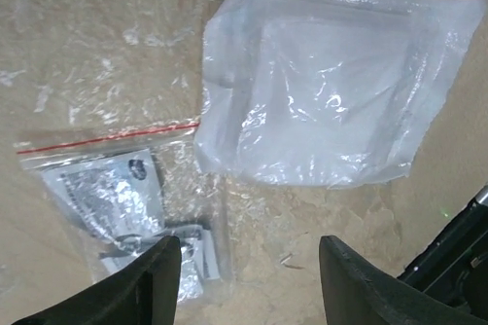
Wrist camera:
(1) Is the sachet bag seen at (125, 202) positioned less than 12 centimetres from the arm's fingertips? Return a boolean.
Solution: true
